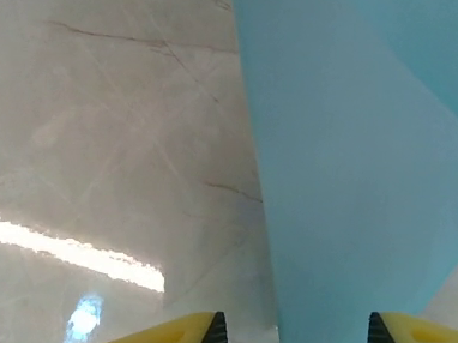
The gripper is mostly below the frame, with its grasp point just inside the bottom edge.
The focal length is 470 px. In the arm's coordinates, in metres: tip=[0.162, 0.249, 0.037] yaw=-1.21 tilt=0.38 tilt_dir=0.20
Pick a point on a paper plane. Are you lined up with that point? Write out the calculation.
Paper plane: pixel (368, 170)
Spot straight below the gripper: (290, 284)
Error right in the image: about 0.020 m
Error up in the image: about 0.029 m
Image right, in the arm's axes = (cos(yaw), sin(yaw)) = (cos(-1.21), sin(-1.21)) = (0.353, -0.936)
Image up, in the arm's axes = (-sin(yaw), cos(yaw)) = (0.936, 0.353)
Move = error right * image right + error up * image up = 0.020 * (0.353, -0.936) + 0.029 * (0.936, 0.353) = (0.034, -0.008) m
Target = tip + move = (0.162, 0.249) + (0.034, -0.008) = (0.196, 0.241) m
Distance to move = sqrt(0.034^2 + (-0.008)^2) = 0.035 m
Lined up (within 0.02 m)? 0.035 >= 0.02, so no
